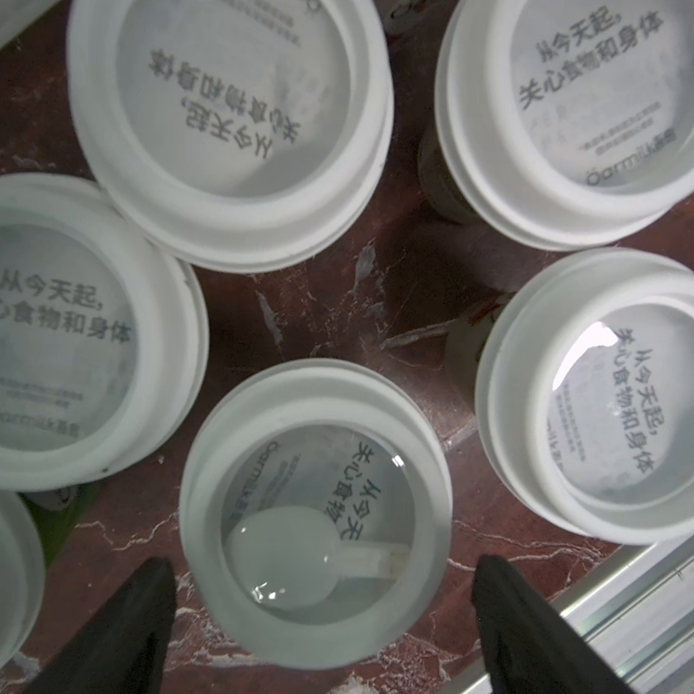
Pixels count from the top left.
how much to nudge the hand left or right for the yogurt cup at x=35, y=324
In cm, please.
left 7.0 cm
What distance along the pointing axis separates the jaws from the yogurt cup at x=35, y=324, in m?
about 0.030 m
